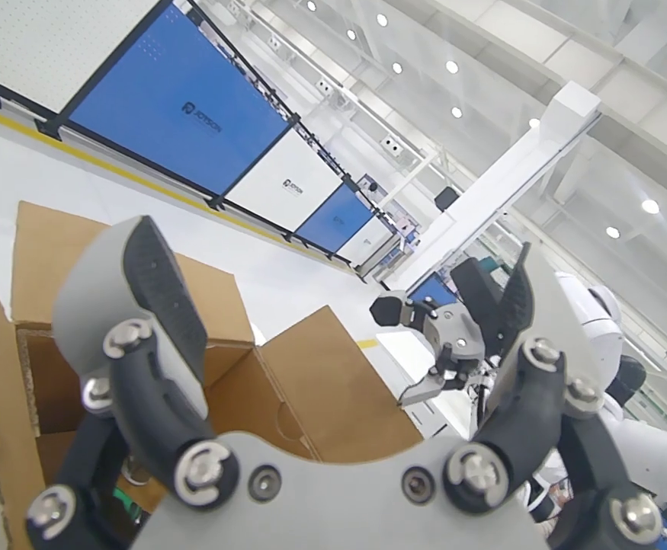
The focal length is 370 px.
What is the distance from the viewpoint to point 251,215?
3773mm

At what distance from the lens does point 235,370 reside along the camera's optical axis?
54.0cm

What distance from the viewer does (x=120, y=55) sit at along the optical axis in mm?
1891

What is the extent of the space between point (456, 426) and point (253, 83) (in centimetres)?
253.0

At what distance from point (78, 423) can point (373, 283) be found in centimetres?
624.4

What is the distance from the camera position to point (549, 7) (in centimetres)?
458.4

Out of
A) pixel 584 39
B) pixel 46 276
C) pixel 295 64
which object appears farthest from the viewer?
pixel 295 64

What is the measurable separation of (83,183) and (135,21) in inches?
36.60

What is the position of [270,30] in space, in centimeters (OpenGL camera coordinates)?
(-136.2, 525.9, -720.8)

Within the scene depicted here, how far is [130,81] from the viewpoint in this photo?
2033mm

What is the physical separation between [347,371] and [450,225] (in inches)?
237.27

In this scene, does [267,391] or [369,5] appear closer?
[267,391]

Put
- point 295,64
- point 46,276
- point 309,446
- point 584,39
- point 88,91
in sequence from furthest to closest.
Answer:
1. point 295,64
2. point 584,39
3. point 88,91
4. point 309,446
5. point 46,276

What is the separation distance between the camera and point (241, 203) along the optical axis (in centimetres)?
352.3

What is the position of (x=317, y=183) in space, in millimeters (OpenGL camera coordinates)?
(-174, 1020, -4013)

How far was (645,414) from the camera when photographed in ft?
22.480

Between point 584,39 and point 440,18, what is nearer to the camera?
point 584,39

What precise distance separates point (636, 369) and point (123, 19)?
3136 millimetres

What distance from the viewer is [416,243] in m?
6.436

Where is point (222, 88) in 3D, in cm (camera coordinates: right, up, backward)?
(-79.1, 131.4, -243.4)

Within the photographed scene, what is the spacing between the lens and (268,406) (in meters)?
0.507

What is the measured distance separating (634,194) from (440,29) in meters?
4.242

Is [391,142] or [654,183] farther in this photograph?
[391,142]
